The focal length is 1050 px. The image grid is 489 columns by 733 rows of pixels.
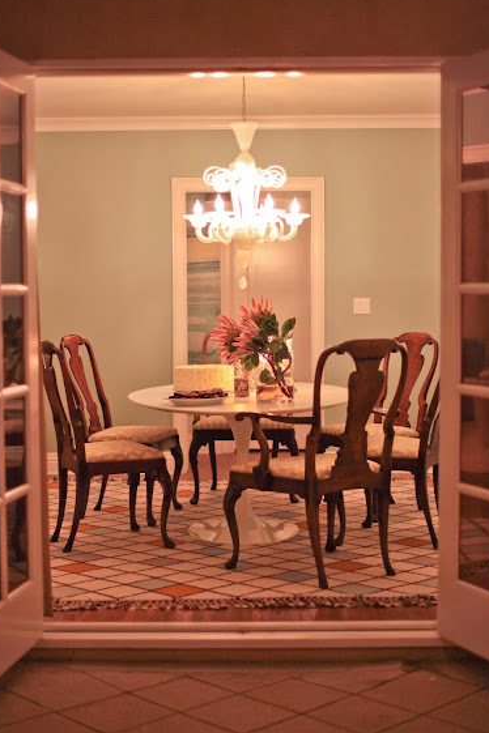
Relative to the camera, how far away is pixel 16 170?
11.1ft

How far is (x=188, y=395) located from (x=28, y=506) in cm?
164

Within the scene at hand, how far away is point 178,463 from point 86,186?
101 inches

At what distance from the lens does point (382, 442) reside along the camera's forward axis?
506 centimetres

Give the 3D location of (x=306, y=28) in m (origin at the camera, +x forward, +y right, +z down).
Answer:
(3.24, 0.19, -1.04)

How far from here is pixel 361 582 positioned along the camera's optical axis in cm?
440

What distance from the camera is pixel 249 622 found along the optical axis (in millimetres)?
3669

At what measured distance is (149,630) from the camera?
3558 mm

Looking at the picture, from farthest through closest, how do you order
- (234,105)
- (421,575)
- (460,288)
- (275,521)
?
(234,105) > (275,521) > (421,575) > (460,288)

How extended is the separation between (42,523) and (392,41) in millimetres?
2034

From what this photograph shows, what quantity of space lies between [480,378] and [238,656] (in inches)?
47.8

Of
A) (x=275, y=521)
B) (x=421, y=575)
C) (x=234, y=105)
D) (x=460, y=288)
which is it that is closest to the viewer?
(x=460, y=288)

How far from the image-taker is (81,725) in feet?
9.60

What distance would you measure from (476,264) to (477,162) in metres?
0.32

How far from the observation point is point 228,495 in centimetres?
466

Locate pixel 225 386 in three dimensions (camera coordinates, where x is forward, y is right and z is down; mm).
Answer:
(5276, -96, 99)

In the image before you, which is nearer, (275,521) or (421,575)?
(421,575)

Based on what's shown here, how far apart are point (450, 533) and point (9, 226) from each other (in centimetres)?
176

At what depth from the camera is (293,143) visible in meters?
7.50

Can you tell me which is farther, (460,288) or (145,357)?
(145,357)

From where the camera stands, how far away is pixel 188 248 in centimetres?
771

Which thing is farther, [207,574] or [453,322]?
[207,574]

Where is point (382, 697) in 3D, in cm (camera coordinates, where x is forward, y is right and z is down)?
(313, 41, 99)
